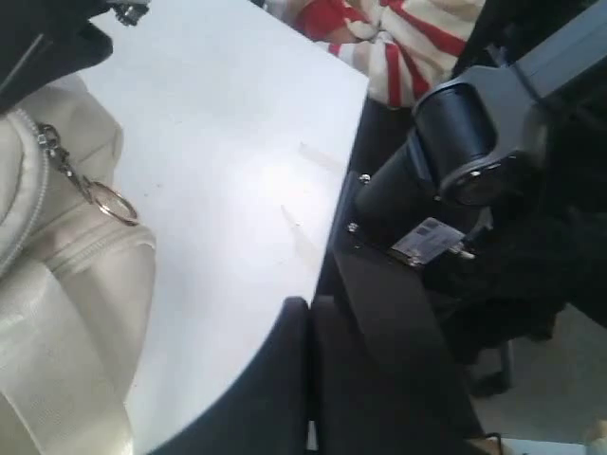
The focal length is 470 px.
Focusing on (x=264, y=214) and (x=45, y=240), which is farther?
(x=264, y=214)

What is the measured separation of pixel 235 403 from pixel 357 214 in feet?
1.227

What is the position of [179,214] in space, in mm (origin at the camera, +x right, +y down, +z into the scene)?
(-98, 7, 375)

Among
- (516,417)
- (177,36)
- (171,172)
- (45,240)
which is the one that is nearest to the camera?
(45,240)

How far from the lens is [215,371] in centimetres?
31.6

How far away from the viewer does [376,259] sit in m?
0.432

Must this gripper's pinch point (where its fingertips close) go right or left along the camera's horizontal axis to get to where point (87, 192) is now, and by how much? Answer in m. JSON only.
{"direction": "left", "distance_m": 0.104}

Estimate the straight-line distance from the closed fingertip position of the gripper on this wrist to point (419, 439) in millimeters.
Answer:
60

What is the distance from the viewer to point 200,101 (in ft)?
1.519

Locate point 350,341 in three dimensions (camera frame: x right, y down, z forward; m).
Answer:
(0.009, 0.027, 0.092)

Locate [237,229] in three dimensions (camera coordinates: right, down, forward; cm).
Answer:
(-5.4, 2.0, 39.1)

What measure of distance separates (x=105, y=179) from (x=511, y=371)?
1.494m

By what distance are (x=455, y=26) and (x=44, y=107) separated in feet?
2.323

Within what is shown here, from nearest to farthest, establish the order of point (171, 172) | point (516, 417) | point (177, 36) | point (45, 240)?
point (45, 240), point (171, 172), point (177, 36), point (516, 417)

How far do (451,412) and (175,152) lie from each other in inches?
12.30

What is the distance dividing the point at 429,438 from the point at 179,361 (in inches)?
10.82

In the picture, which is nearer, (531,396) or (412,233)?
(412,233)

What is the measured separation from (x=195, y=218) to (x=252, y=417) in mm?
322

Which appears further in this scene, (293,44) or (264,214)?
(293,44)

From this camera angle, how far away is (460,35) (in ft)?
2.513

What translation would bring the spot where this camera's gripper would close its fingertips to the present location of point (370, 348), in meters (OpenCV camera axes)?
(0.053, 0.081, 0.252)

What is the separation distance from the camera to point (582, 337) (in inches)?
65.60

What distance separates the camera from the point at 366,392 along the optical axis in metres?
0.075

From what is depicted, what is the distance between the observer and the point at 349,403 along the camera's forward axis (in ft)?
0.234

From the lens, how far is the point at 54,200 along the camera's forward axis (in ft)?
0.696

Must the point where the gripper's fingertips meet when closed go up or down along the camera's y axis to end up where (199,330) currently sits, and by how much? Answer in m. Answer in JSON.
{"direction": "down", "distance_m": 0.055}

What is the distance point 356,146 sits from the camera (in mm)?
529
